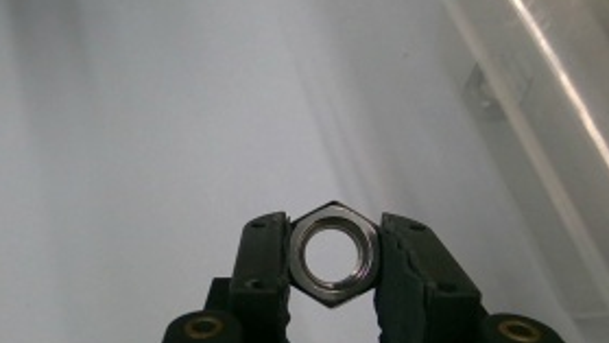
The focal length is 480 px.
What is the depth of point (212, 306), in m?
0.08
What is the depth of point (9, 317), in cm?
21.8
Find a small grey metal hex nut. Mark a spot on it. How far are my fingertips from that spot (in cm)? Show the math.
Where the fingertips would meet: at (322, 243), depth ≈ 11.2 cm
Small grey metal hex nut: at (335, 217), depth ≈ 9.4 cm
Forward = object depth - fingertip depth = 9.4 - 11.2 = -1.8 cm
Right of the fingertips ≈ 0.1 cm
Down from the fingertips ≈ -0.6 cm
Total distance = √(forward² + right² + down²) = √((-1.8)² + 0.1² + (-0.6)²) = 1.9 cm
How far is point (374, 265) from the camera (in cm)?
9.2
